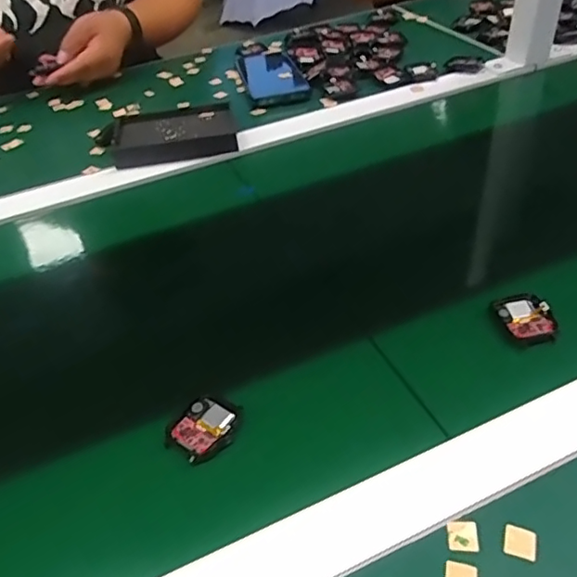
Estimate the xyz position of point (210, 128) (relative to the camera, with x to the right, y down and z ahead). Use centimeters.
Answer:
(-9.0, -18.4, 65.1)

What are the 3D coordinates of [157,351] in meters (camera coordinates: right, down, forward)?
(-0.173, 0.083, 0.749)

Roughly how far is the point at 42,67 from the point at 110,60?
9.2cm

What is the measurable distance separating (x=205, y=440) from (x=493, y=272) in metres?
0.733

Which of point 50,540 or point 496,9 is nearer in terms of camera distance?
point 50,540

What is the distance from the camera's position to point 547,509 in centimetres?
31.3

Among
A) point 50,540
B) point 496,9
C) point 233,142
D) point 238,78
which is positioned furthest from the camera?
point 496,9

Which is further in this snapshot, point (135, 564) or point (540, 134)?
point (540, 134)

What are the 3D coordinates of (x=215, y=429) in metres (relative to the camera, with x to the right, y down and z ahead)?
(-0.046, 0.090, 0.361)

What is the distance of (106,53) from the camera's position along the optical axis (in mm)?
801

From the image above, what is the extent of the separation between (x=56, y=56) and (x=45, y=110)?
0.264 ft

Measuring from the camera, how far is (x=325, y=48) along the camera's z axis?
0.815 meters

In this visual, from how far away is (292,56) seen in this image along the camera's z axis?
800 mm

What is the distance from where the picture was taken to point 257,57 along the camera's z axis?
0.829 meters

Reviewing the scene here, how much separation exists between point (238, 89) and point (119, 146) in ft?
0.712

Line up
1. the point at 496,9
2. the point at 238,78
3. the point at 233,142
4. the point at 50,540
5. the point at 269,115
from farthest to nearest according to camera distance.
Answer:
the point at 496,9 → the point at 238,78 → the point at 269,115 → the point at 233,142 → the point at 50,540

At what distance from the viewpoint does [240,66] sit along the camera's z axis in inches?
32.29

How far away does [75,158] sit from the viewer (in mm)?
740

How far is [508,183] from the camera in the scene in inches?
34.76

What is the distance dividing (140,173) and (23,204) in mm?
126

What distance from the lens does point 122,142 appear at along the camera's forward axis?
2.113ft

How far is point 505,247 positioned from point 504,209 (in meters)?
0.067

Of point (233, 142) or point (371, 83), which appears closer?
point (233, 142)
